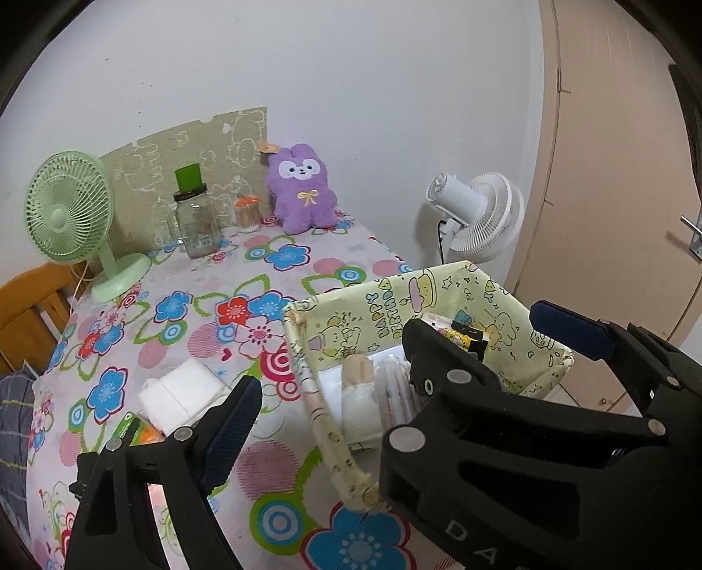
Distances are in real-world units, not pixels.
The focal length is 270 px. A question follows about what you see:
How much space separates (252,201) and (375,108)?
40.6cm

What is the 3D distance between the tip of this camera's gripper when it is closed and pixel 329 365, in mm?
132

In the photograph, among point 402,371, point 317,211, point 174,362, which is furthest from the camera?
point 317,211

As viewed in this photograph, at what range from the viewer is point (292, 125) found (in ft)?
1.70

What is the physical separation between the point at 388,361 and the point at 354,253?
0.26m

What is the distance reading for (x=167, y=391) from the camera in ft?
0.71

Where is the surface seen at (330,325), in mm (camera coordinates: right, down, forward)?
(-20, 16, 230)

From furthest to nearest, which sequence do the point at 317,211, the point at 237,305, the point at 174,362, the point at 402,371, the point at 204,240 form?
1. the point at 317,211
2. the point at 204,240
3. the point at 237,305
4. the point at 174,362
5. the point at 402,371

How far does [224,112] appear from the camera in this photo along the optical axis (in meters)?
0.43

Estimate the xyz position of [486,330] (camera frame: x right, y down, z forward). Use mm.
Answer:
(133, 24, 248)

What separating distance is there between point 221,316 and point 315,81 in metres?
0.56

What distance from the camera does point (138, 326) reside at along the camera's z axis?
12.82 inches

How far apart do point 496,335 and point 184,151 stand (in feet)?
2.21

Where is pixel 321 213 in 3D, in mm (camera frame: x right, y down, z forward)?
(-67, -194, 534)

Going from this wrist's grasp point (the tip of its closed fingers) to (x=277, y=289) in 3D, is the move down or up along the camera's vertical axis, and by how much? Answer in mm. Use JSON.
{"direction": "up", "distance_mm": 61}

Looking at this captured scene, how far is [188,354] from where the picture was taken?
0.29 meters

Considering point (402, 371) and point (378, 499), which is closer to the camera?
point (378, 499)

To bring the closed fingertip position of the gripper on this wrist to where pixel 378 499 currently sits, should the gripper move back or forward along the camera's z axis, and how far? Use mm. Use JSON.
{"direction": "back", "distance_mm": 29}

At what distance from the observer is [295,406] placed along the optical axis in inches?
9.67

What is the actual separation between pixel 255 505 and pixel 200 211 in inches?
18.94

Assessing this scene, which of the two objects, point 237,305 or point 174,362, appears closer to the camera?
point 174,362

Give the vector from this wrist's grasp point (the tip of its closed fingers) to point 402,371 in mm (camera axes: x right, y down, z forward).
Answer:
(45, 25, 114)

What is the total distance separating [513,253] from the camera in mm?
1119

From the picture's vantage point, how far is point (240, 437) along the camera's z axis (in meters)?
0.09

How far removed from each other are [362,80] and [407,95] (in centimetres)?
14.2

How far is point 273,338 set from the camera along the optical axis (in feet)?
1.03

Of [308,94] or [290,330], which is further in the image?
[308,94]
